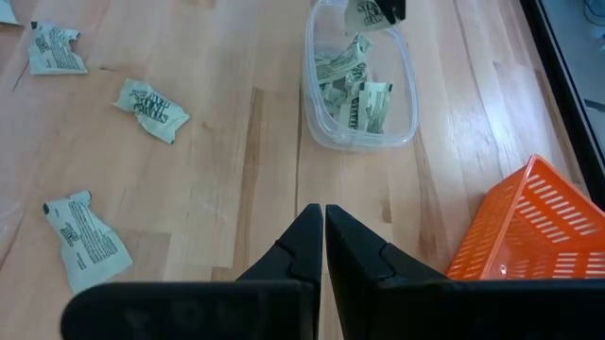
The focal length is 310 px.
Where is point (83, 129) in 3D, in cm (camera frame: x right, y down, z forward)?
(-15.4, -2.7, 21.7)

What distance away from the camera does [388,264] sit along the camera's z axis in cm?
6.4

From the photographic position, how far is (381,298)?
5.3cm

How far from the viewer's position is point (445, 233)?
0.906 ft

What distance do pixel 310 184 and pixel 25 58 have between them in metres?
0.232

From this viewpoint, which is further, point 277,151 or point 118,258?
point 277,151

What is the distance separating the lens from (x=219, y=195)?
22.9 centimetres

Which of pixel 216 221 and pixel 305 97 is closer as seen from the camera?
pixel 216 221

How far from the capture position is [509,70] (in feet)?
1.319

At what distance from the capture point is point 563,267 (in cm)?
28.4

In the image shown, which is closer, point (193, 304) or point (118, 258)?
point (193, 304)

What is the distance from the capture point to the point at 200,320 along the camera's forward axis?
0.036 metres

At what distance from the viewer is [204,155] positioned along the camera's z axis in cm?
23.7

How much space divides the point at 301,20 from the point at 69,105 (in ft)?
0.737

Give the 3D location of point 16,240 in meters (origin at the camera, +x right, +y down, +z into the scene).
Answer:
(-0.170, 0.044, 0.183)

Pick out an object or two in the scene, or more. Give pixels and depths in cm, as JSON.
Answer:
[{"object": "pale green packet", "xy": [371, 14], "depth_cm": 23.2}]

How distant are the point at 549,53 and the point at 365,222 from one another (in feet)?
1.309

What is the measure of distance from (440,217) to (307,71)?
17.6 centimetres
